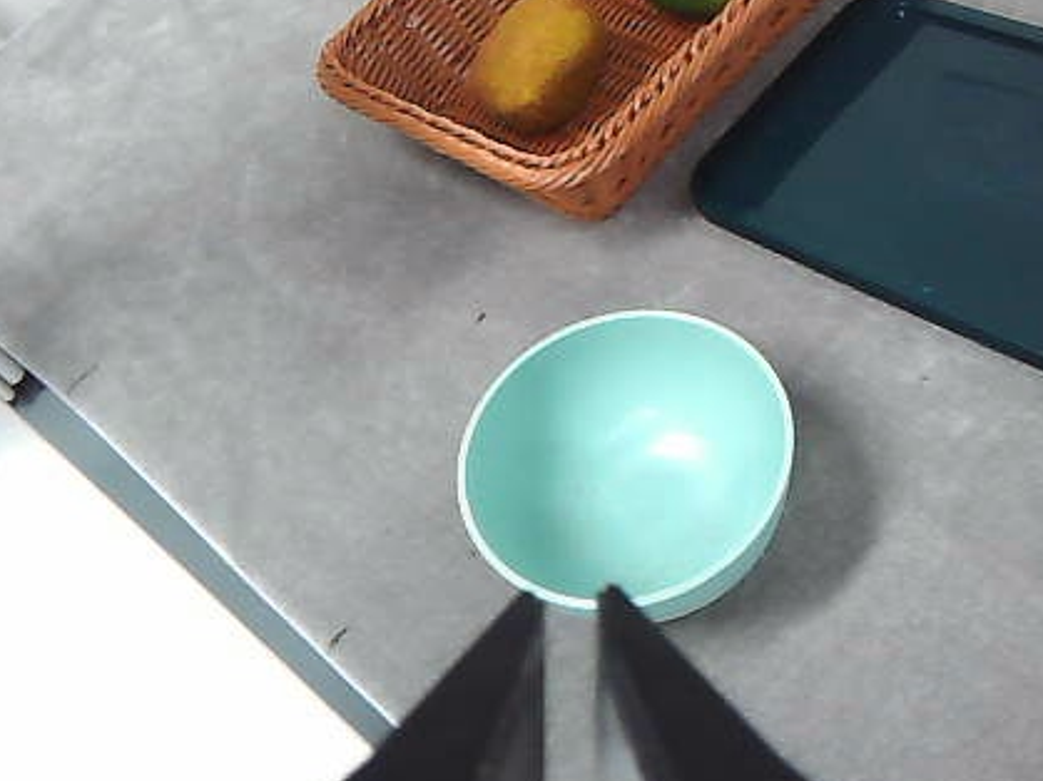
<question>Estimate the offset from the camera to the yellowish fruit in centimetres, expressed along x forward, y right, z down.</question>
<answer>(52.2, -1.1, -13.8)</answer>
